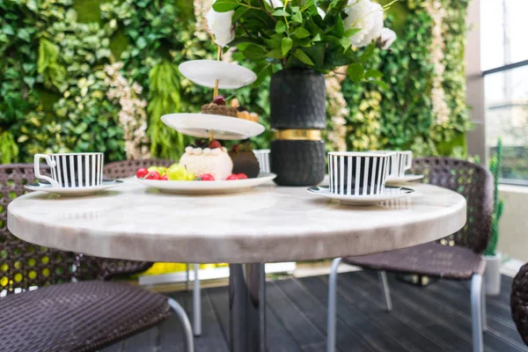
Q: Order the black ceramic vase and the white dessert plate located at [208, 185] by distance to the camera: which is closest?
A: The white dessert plate.
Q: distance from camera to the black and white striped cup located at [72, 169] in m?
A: 0.872 meters.
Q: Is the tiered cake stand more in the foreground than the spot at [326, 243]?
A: No.
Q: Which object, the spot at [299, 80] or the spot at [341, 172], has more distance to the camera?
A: The spot at [299, 80].
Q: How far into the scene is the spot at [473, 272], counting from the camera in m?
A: 1.197 meters.
